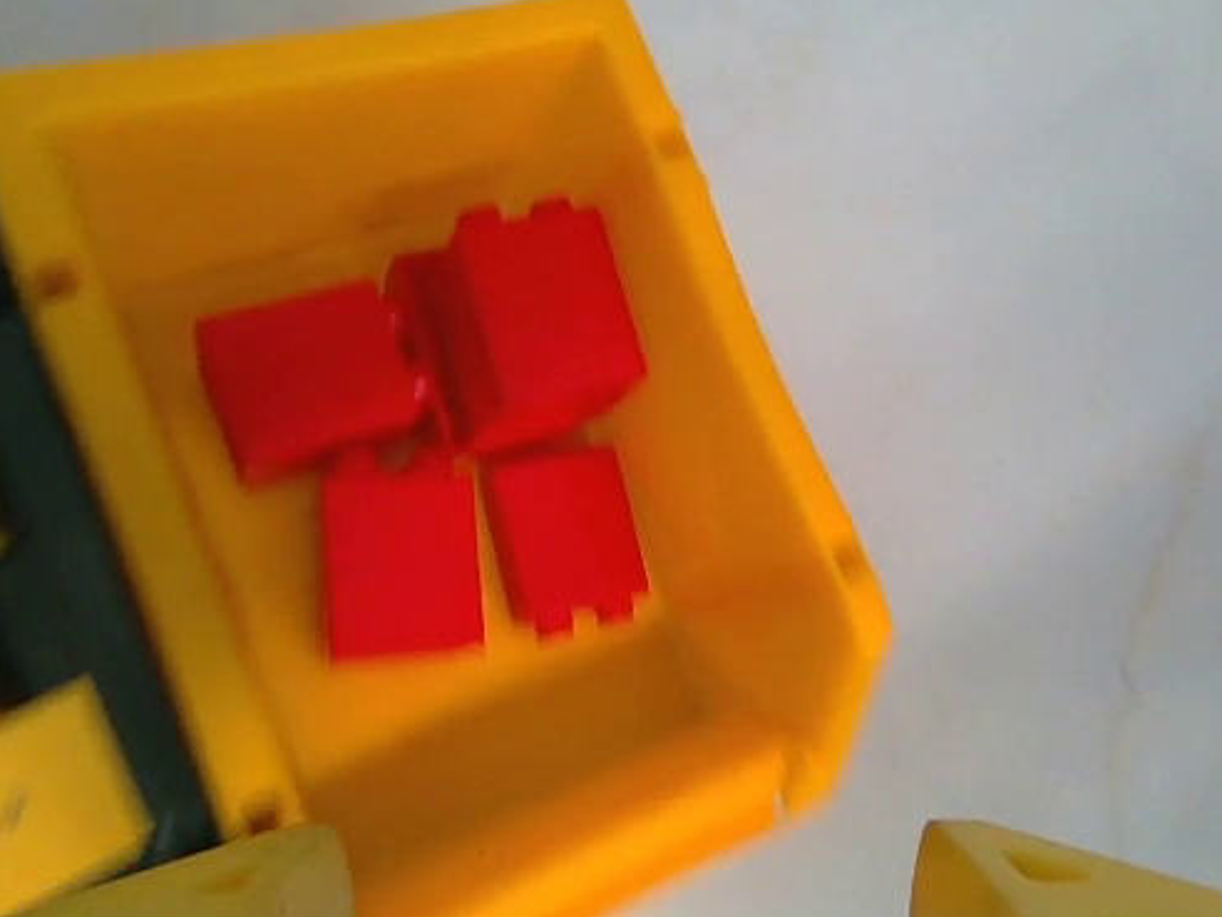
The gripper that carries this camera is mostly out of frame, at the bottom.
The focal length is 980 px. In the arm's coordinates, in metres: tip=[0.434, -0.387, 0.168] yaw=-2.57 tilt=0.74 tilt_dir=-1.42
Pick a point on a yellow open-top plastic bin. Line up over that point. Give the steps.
Yellow open-top plastic bin: at (776, 538)
Spot straight below the gripper: (410, 789)
Offset right in the picture ≈ 0.062 m
Offset up in the picture ≈ 0.050 m
Picture right, in the arm's axes = (cos(yaw), sin(yaw)) = (cos(-2.57), sin(-2.57)) = (-0.841, -0.541)
Picture up, in the arm's axes = (-sin(yaw), cos(yaw)) = (0.541, -0.841)
Move = offset right × picture right + offset up × picture up = 0.062 × (-0.841, -0.541) + 0.050 × (0.541, -0.841) = (-0.025, -0.076) m
New position = tip + move = (0.434, -0.387) + (-0.025, -0.076) = (0.409, -0.463) m
Length of the move = √((-0.025)² + (-0.076)²) = 0.080 m
Lined up before moving (within 0.02 m)? 0.080 ≥ 0.02, so no
